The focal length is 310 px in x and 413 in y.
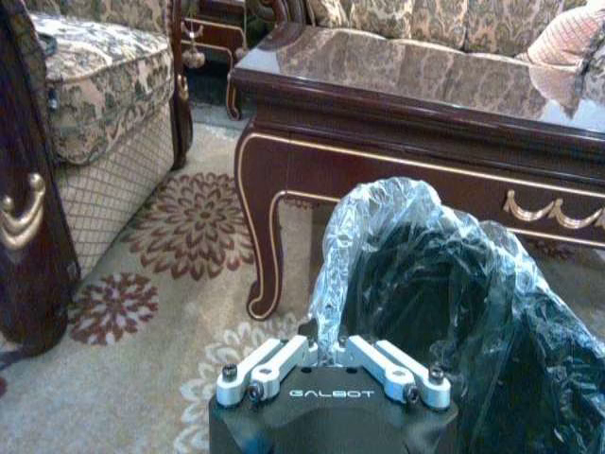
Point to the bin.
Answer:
(454,304)

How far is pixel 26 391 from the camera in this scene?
649mm

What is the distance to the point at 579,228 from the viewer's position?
0.71m

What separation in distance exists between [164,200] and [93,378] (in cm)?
61.9

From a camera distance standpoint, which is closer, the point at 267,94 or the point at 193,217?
the point at 267,94

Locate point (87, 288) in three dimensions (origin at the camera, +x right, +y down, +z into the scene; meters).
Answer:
(-0.616, 0.127, 0.856)

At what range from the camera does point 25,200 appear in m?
0.59

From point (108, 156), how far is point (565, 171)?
1.14 meters

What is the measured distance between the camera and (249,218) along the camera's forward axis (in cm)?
73.3

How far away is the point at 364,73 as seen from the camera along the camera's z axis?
702 millimetres

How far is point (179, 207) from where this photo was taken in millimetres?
1179

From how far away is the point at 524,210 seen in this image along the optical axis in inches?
27.42

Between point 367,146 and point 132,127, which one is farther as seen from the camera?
point 132,127

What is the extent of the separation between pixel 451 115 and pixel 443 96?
0.06 m

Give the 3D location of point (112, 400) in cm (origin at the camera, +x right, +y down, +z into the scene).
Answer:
(-42.1, 27.9, 65.8)

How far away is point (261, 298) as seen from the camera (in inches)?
32.65

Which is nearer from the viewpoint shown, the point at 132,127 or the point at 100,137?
the point at 100,137

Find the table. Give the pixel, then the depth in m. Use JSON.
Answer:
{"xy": [425, 85], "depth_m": 0.687}

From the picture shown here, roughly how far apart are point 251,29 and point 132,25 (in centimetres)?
67.8
